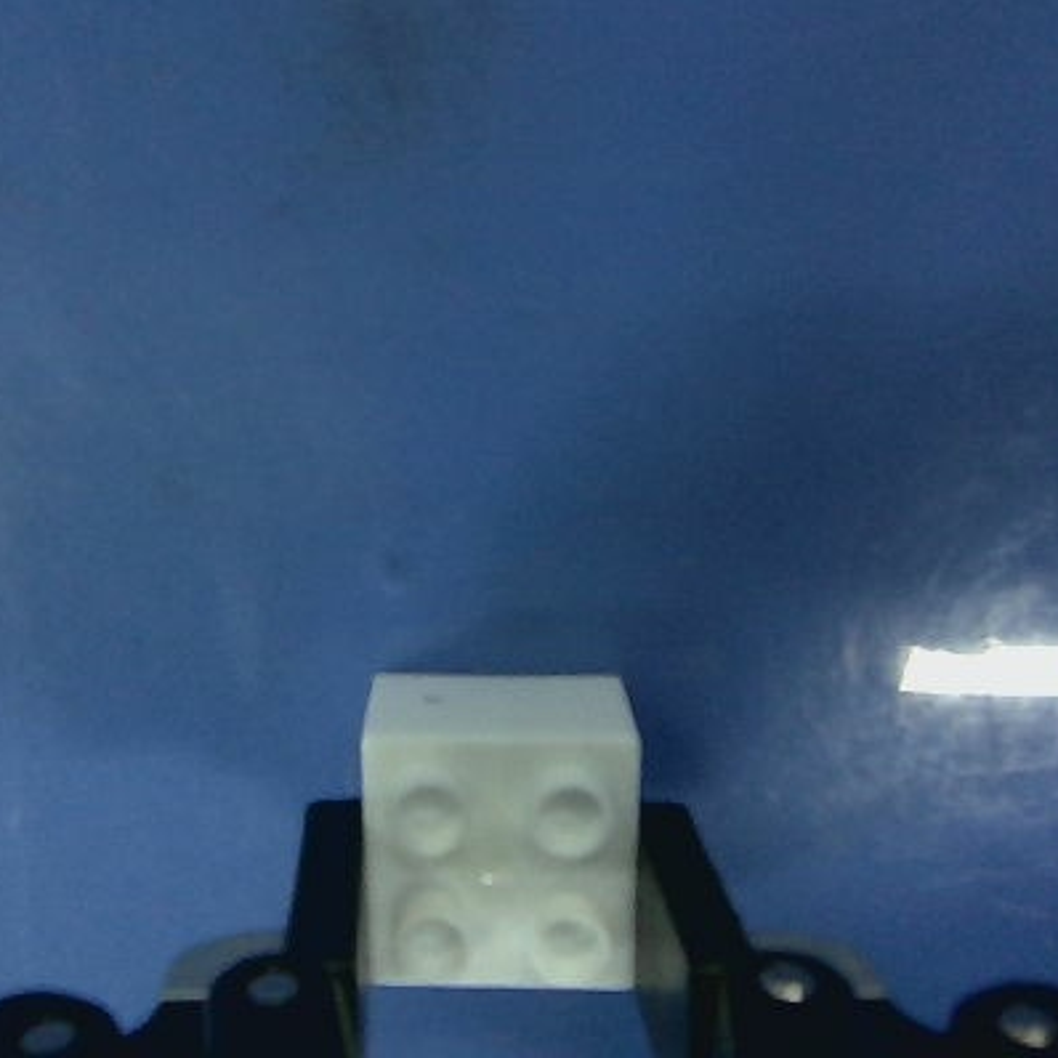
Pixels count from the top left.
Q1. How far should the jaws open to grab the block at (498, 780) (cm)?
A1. 3.1

